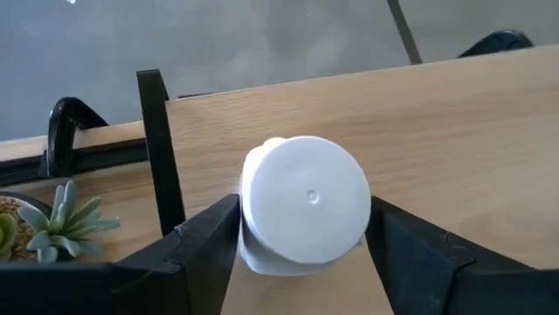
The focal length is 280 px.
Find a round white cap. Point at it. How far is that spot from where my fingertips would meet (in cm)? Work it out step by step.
Where the fingertips would meet: at (307, 209), depth ≈ 11.0 cm
Round white cap: at (306, 192), depth ≈ 8.6 cm
Ahead = object depth − fingertip depth = 8.6 − 11.0 = -2.4 cm
Right of the fingertips ≈ -0.3 cm
Down from the fingertips ≈ -0.9 cm
Total distance = √(ahead² + right² + down²) = √((-2.4)² + (-0.3)² + (-0.9)²) = 2.6 cm
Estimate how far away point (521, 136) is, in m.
0.209
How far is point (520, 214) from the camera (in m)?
0.192
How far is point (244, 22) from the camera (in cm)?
134.5
